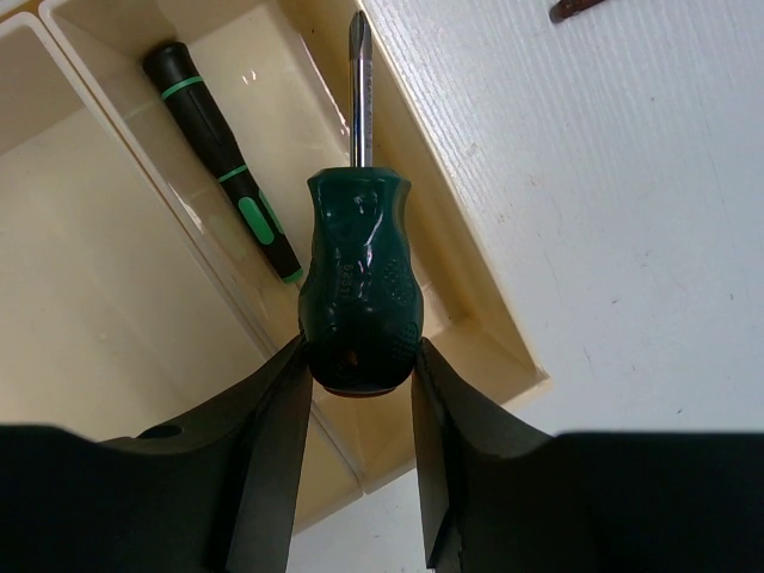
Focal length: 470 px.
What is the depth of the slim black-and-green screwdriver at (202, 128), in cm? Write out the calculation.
Actual size ≈ 9.9 cm
Edge pixels: (158, 45), (284, 281)
Apparent size = √((284 - 158)² + (281 - 45)²) = 268 px
Depth = focal length · actual size / apparent size = 470 · 9.9 / 268 = 17.4 cm
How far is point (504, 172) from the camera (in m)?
0.21
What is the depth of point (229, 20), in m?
0.18
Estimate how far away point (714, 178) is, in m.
0.23
